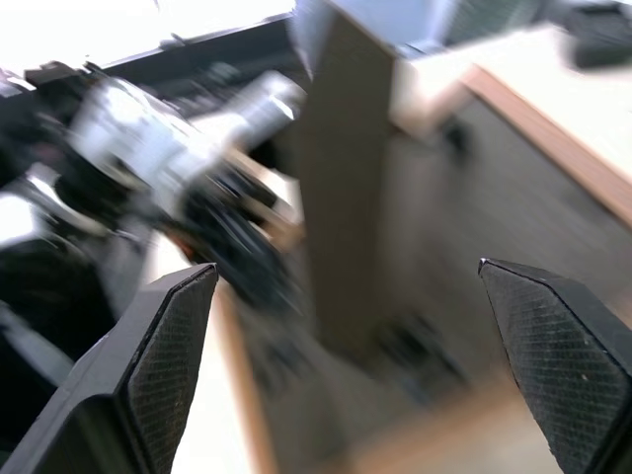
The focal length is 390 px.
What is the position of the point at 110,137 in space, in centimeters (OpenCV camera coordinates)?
(-12.3, -6.1, 23.7)

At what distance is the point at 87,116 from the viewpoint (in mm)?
252

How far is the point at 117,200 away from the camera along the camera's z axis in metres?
0.281

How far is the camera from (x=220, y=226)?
0.663 ft

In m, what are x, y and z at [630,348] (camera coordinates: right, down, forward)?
(0.050, 0.018, 0.061)

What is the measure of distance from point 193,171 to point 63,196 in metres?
0.140

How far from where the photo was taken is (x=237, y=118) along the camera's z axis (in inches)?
9.49

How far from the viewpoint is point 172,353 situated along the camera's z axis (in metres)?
0.073

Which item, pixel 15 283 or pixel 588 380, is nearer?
pixel 588 380

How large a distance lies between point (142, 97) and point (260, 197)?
0.347 ft

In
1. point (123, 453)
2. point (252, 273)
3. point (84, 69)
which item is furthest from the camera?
point (84, 69)

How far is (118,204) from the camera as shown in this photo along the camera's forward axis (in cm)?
28.3

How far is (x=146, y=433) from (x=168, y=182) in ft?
0.553

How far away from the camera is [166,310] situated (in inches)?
2.88

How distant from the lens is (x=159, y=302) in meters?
0.074

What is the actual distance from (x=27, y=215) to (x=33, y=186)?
2.9 centimetres

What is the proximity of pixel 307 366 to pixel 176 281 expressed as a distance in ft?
0.546

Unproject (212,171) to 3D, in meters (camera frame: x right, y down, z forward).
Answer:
(-0.054, -0.036, 0.214)

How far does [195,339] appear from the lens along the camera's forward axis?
0.086 m

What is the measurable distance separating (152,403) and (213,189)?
0.158 meters

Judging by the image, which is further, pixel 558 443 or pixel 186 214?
pixel 186 214

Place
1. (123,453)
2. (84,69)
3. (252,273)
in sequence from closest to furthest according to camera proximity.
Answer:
(123,453), (252,273), (84,69)

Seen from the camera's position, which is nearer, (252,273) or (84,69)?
(252,273)
